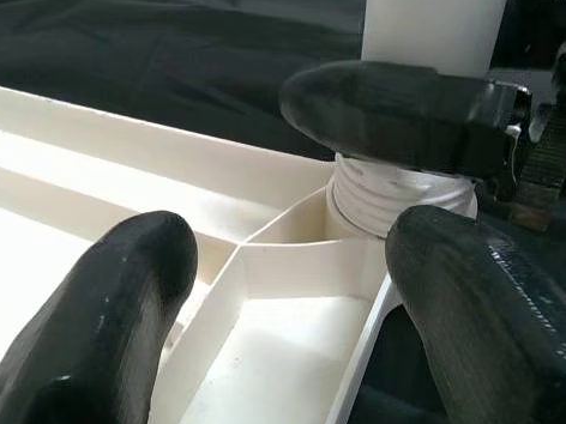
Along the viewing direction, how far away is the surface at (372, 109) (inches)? 5.3 in
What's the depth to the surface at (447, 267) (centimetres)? 7.5 cm
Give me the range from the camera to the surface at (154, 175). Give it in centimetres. 26.9 cm
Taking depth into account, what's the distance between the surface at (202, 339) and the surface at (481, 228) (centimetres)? 12.5 cm
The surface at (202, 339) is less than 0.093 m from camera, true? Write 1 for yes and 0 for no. 0
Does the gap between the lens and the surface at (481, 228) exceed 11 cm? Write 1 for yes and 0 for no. 0
